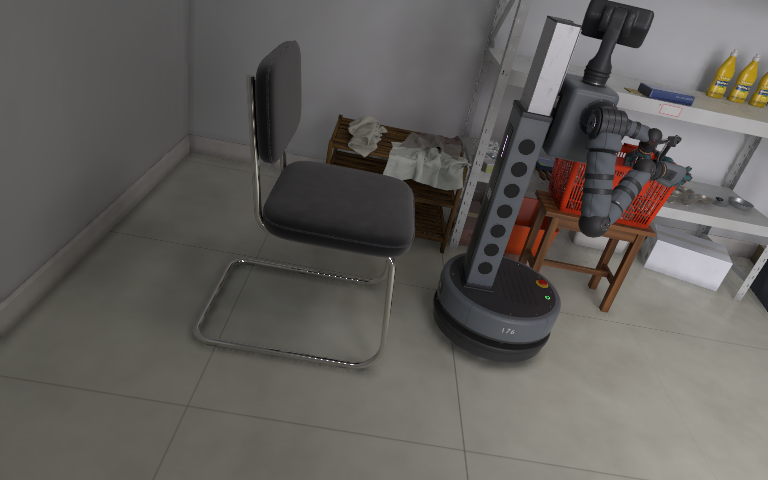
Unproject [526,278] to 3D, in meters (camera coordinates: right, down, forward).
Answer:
(0.540, 0.146, 2.022)

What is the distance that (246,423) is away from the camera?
148.4 centimetres

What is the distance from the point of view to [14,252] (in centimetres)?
159.0

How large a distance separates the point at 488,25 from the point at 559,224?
42.90 inches

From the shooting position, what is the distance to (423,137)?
256.5 centimetres

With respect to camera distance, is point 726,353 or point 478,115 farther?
point 478,115

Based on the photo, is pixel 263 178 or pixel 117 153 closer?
pixel 117 153

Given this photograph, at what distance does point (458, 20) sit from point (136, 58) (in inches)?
57.55

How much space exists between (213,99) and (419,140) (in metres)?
1.149

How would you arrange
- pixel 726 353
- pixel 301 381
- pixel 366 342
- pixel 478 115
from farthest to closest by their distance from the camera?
1. pixel 478 115
2. pixel 726 353
3. pixel 366 342
4. pixel 301 381

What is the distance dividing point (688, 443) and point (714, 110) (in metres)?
1.376

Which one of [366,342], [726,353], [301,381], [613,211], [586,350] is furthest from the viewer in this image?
[726,353]

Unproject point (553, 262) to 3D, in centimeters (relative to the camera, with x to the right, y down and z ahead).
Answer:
(74.2, 9.9, 233.8)

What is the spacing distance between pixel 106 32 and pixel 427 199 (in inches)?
54.92

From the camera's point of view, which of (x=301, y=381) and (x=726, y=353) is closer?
(x=301, y=381)

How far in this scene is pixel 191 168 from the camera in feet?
9.123

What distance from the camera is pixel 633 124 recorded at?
2008 millimetres

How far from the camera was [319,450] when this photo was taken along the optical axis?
4.769ft

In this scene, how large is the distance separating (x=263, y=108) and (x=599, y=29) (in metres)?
0.973

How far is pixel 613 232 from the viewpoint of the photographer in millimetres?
2154

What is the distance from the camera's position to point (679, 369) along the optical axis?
81.99 inches

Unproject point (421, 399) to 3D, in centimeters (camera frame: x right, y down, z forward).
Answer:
(11.8, 50.4, 168.7)

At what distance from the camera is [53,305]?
1735 mm
